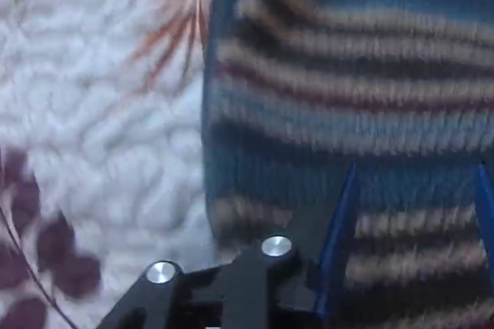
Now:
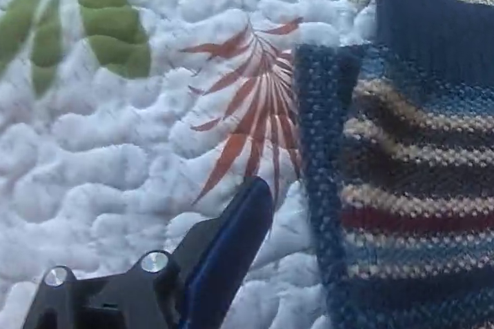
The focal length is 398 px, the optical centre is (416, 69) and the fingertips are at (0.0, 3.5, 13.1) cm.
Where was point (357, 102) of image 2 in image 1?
out of view
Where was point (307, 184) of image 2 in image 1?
[203, 64]
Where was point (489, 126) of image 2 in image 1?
[398, 28]
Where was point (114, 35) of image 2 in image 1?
out of view
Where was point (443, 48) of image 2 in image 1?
out of view
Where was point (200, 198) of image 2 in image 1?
[119, 76]
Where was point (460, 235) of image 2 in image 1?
[352, 111]
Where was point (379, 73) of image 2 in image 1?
out of view
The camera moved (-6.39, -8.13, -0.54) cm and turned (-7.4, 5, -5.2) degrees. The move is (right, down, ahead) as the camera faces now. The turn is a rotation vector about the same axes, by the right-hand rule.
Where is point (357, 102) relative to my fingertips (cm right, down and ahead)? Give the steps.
In image 1: out of view, so can't triangulate
Estimated depth ≈ 17.0 cm
Right of the camera = (x − centre x) × depth ÷ focal length = (357 − 416) × 17.0 ÷ 398 = -2.5 cm
Down from the camera = (y − centre y) × depth ÷ focal length = (102 − 69) × 17.0 ÷ 398 = 1.4 cm
From the fingertips = (right, down, depth) − fingertips = (-2.5, 1.4, 17.0) − (0.0, 3.5, 13.1) = (-2.5, -2.1, 3.9) cm
Between the fingers? no
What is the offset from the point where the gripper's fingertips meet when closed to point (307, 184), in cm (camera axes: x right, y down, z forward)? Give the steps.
In image 1: (203, 64)
Lens distortion: significant, but it mostly cancels in the depth
With the camera's turn undone = (203, 64) rotated by (7.4, -5, 5.2) degrees = (157, -12)
Shift in y = -12 − 184 = -196 px
Pixels from centre = -12 − 69 = -81 px
Depth = (focal length × move down − pixels from centre × move ahead) ÷ shift = (398 × (-8.13) − (-81) × (-0.54)) ÷ (-196) = (-3235.74 − 43.74) ÷ (-196) = -3279.48 ÷ (-196) = 16.7 cm
Right of the camera ≈ -4.9 cm
Down from the camera ≈ 5.1 cm
From the fingertips = (right, down, depth) − fingertips = (-4.9, 5.1, 16.7) − (0.0, 3.5, 13.1) = (-4.9, 1.6, 3.6) cm
Between the fingers? no
